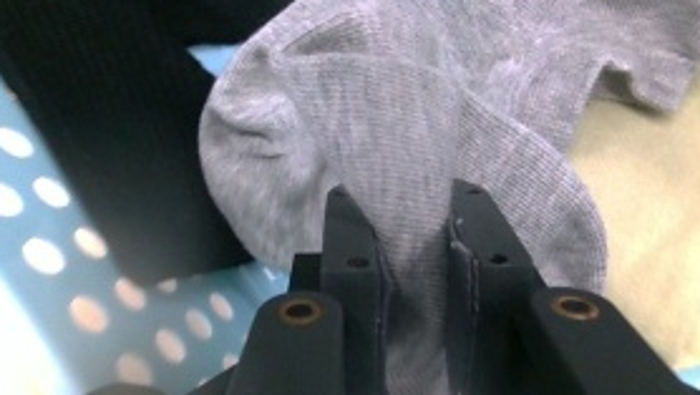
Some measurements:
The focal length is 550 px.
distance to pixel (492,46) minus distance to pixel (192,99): -3.1 centimetres
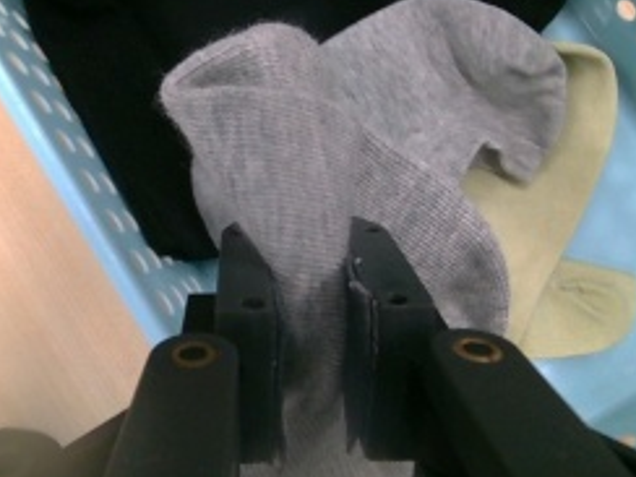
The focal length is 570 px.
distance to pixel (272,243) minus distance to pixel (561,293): -14.1 centimetres
